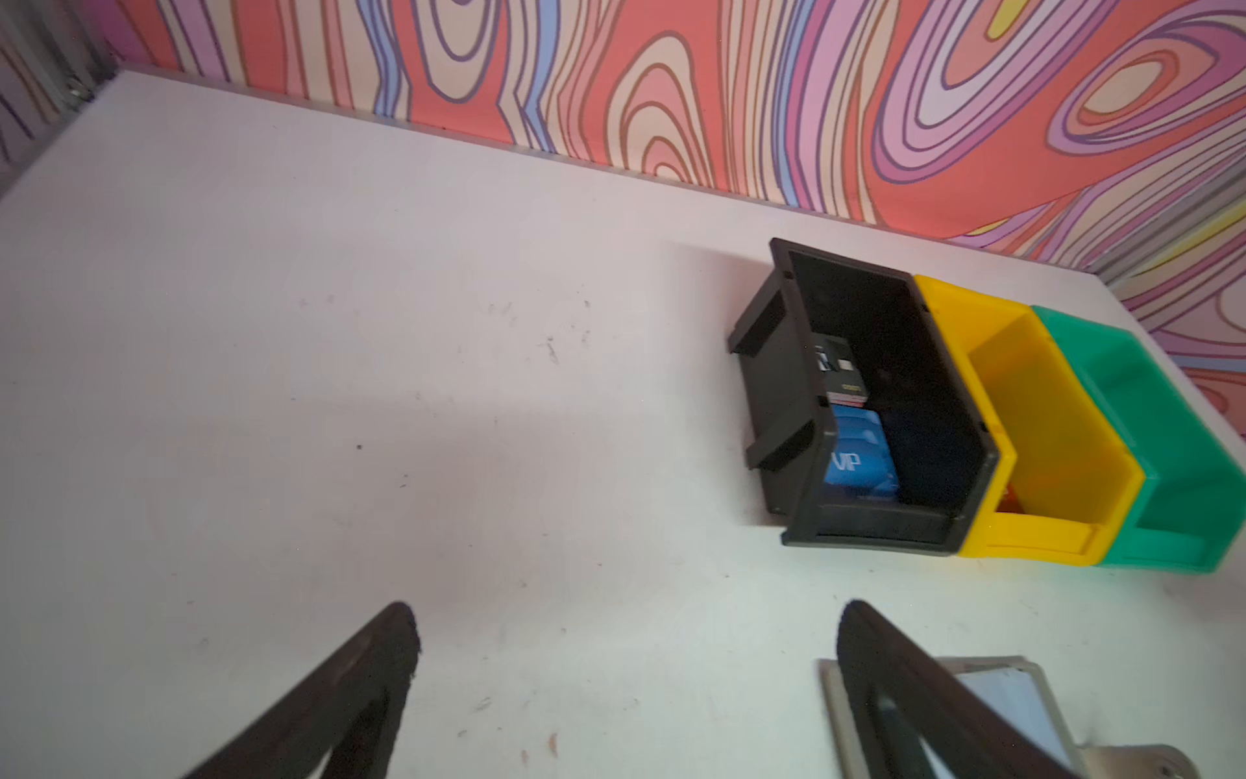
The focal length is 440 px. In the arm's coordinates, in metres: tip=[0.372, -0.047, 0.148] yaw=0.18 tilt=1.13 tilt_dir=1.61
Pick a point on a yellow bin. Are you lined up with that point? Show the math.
Yellow bin: pixel (1071, 469)
Where the gripper would land if lowered straight down: (539, 687)
Offset right in the image ≈ 0.353 m
Offset up in the image ≈ 0.119 m
Image right, in the arm's axes = (cos(yaw), sin(yaw)) = (cos(0.18), sin(0.18)) = (0.984, 0.179)
Image up, in the arm's axes = (-sin(yaw), cos(yaw)) = (-0.179, 0.984)
Move = offset right × image right + offset up × image up = 0.353 × (0.984, 0.179) + 0.119 × (-0.179, 0.984) = (0.326, 0.180) m
Goal = tip + move = (0.372, -0.047) + (0.326, 0.180) = (0.698, 0.133) m
Distance to move = √(0.326² + 0.180²) = 0.372 m
Lined up (within 0.02 m)? 0.372 ≥ 0.02, so no
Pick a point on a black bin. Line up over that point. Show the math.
Black bin: pixel (824, 293)
Where the gripper would land if lowered straight down: (539, 687)
Offset right in the image ≈ 0.181 m
Offset up in the image ≈ 0.230 m
Image right, in the arm's axes = (cos(yaw), sin(yaw)) = (cos(0.18), sin(0.18)) = (0.984, 0.179)
Image up, in the arm's axes = (-sin(yaw), cos(yaw)) = (-0.179, 0.984)
Move = offset right × image right + offset up × image up = 0.181 × (0.984, 0.179) + 0.230 × (-0.179, 0.984) = (0.137, 0.259) m
Goal = tip + move = (0.372, -0.047) + (0.137, 0.259) = (0.509, 0.212) m
Distance to move = √(0.137² + 0.259²) = 0.293 m
Lined up before the move (within 0.02 m)? 0.293 ≥ 0.02, so no
